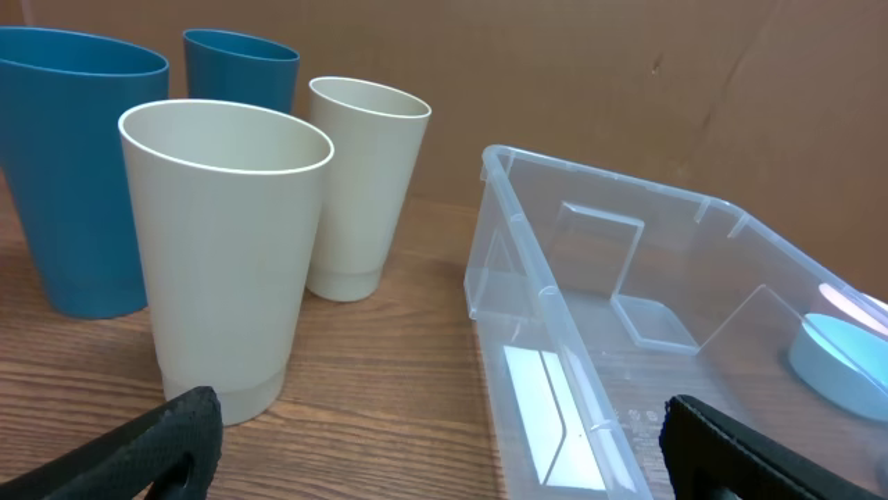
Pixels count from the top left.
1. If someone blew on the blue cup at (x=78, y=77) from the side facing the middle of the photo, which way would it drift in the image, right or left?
left
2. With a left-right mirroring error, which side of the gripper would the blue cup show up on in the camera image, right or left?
right
